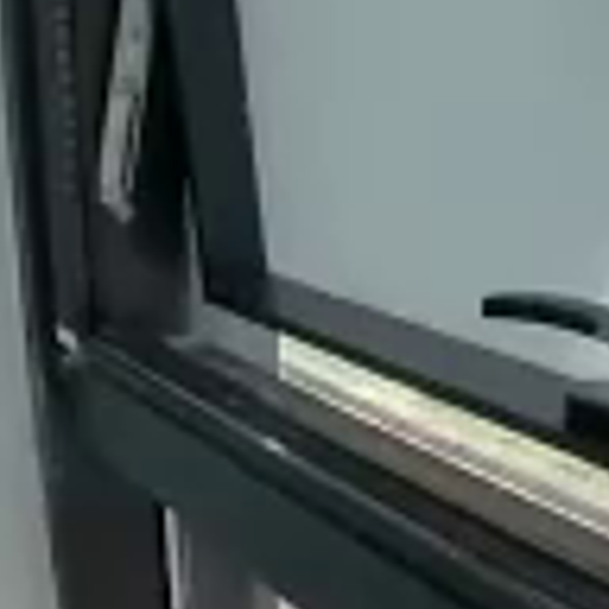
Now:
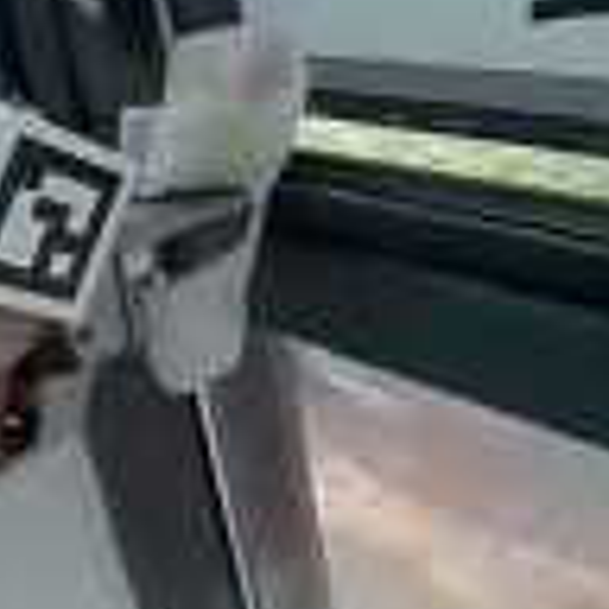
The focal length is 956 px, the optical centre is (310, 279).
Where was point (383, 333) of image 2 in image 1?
[320, 573]
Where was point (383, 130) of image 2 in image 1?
[354, 369]
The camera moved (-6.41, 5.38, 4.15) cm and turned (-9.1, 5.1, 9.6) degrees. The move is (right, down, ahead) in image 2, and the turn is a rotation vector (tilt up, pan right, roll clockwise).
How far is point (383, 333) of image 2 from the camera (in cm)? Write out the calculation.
Same point in image 1: (320, 573)
Lens distortion: too large to triangulate
Depth ~ 44.6 cm
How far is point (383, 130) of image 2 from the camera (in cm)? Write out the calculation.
Same point in image 1: (354, 369)
Lens distortion: small
Without the rotation = (354, 369) rotated by (9.1, -5.1, -9.6) degrees = (271, 216)
Parallax in x = 271 - 383 = -112 px
Pixels from centre = 271 - 310 = -39 px
Depth = (focal length * move right - pixels from centre * move ahead) / parallax = (956 * (-6.41) - (-39) * 4.15) / (-112) = (-6127.96 - (-161.85)) / (-112) = -5966.11 / (-112) = 53.3 cm
